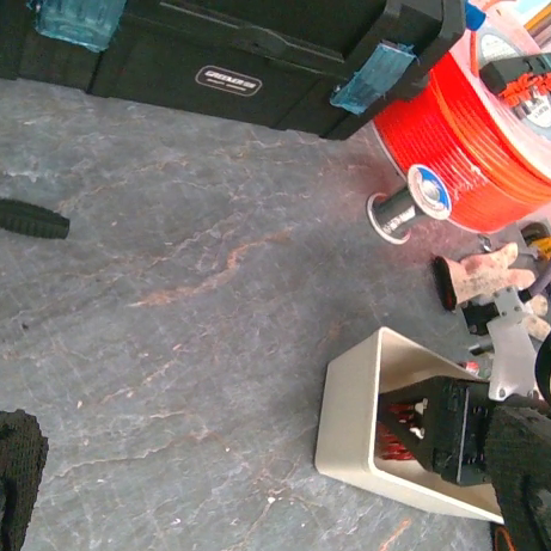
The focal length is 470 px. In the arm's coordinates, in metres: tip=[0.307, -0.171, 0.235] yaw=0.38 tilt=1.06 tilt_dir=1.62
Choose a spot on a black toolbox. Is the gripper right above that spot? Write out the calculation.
Black toolbox: pixel (277, 56)
Spot straight below the gripper: (75, 522)
Offset right in the picture ≈ 0.071 m
Offset up in the picture ≈ 0.338 m
Picture right, in the arm's axes = (cos(yaw), sin(yaw)) = (cos(0.38), sin(0.38)) = (0.929, 0.371)
Picture up, in the arm's axes = (-sin(yaw), cos(yaw)) = (-0.371, 0.929)
Move = offset right × picture right + offset up × picture up = 0.071 × (0.929, 0.371) + 0.338 × (-0.371, 0.929) = (-0.059, 0.340) m
Target = tip + move = (0.307, -0.171) + (-0.059, 0.340) = (0.248, 0.169) m
Distance to move = √((-0.059)² + 0.340²) = 0.345 m
Lined up (within 0.02 m)? 0.345 ≥ 0.02, so no
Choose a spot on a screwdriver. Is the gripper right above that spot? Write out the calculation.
Screwdriver: pixel (14, 215)
Spot straight below the gripper: (75, 522)
Offset right in the picture ≈ -0.077 m
Offset up in the picture ≈ 0.177 m
Picture right, in the arm's axes = (cos(yaw), sin(yaw)) = (cos(0.38), sin(0.38)) = (0.929, 0.371)
Picture up, in the arm's axes = (-sin(yaw), cos(yaw)) = (-0.371, 0.929)
Move = offset right × picture right + offset up × picture up = -0.077 × (0.929, 0.371) + 0.177 × (-0.371, 0.929) = (-0.137, 0.136) m
Target = tip + move = (0.307, -0.171) + (-0.137, 0.136) = (0.170, -0.035) m
Distance to move = √((-0.137)² + 0.136²) = 0.193 m
Lined up (within 0.02 m)? 0.193 ≥ 0.02, so no
